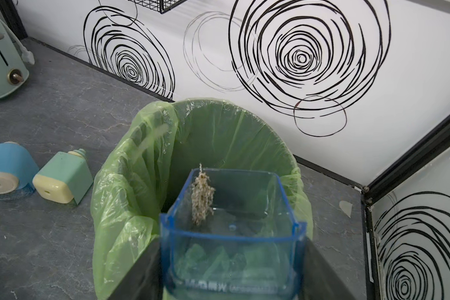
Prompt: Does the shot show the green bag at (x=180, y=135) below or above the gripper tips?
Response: above

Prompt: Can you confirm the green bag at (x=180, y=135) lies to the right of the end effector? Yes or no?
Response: no

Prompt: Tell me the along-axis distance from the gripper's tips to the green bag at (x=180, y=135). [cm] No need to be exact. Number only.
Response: 20

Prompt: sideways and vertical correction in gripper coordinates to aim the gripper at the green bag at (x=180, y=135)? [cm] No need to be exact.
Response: 7 to the left; 6 down

